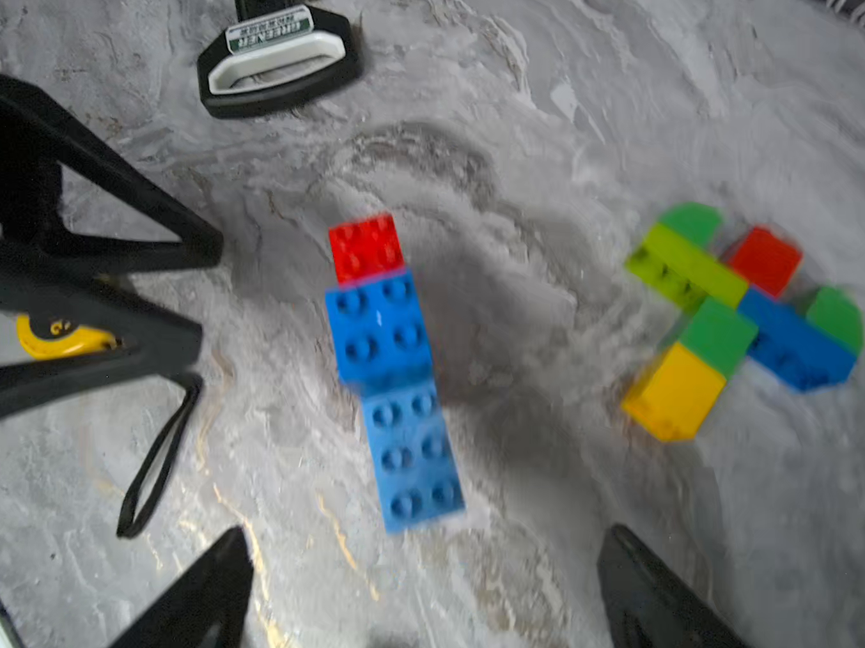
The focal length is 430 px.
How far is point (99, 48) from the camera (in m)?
0.377
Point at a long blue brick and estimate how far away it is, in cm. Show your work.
Pixel: (412, 459)
Opposite edges: (374, 466), (450, 447)
Size in the image = √((450 - 374)² + (466 - 447)²) = 78 px
Real size ≈ 3.0 cm
Depth = focal length × real size / size in the image = 430 × 3.0 / 78 = 16.5 cm
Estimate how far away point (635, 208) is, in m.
0.312
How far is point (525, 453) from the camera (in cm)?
26.1
